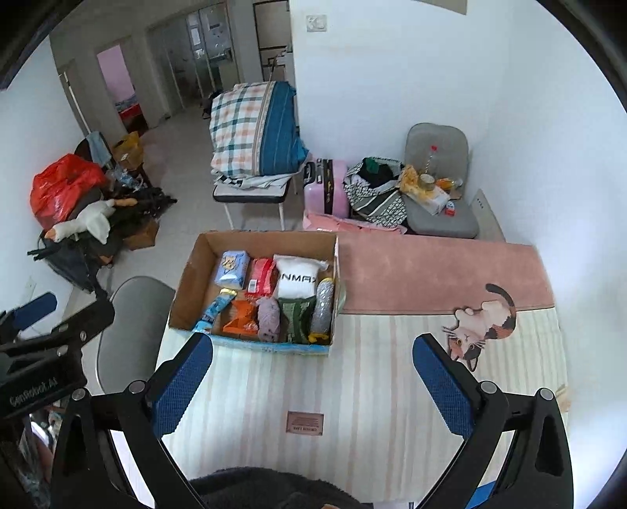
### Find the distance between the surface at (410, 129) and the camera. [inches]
40.8

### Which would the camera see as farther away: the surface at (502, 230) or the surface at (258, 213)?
surface at (258, 213)

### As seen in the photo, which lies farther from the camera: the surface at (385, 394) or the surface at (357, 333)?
surface at (357, 333)

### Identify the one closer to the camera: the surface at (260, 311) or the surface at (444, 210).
surface at (260, 311)

